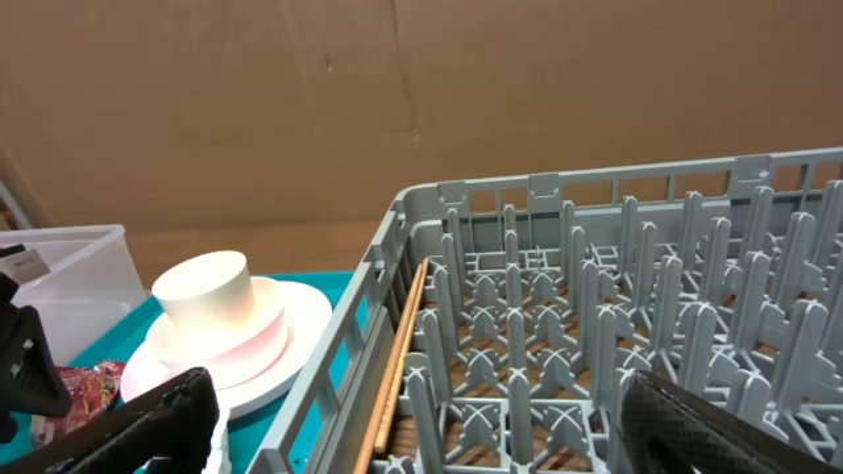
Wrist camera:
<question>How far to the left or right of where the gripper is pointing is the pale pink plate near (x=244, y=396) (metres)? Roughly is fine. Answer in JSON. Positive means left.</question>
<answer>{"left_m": 0.14}</answer>
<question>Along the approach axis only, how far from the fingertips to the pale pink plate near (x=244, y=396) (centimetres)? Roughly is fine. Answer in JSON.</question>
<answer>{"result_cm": 18}</answer>
